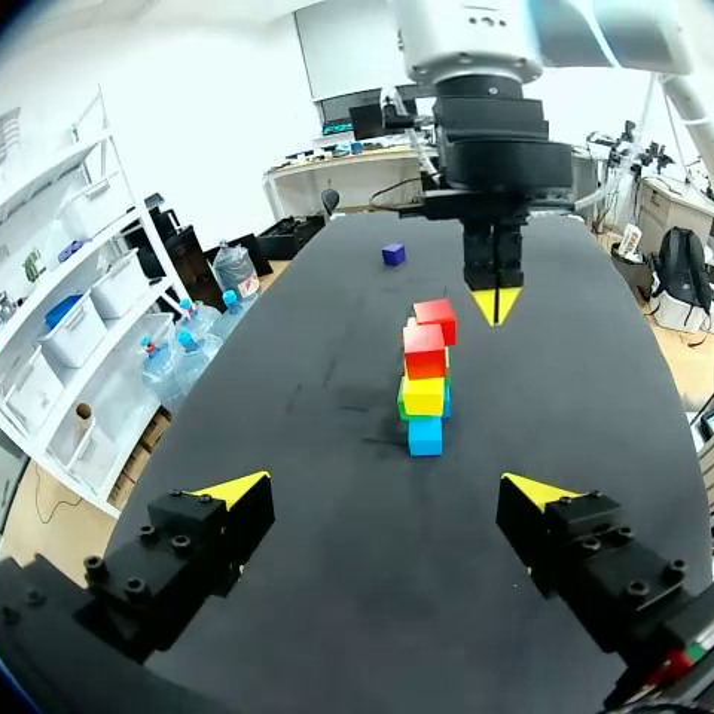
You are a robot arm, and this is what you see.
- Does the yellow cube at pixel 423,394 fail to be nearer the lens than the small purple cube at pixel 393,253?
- No
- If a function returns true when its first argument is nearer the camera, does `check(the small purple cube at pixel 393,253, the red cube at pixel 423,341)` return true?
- No
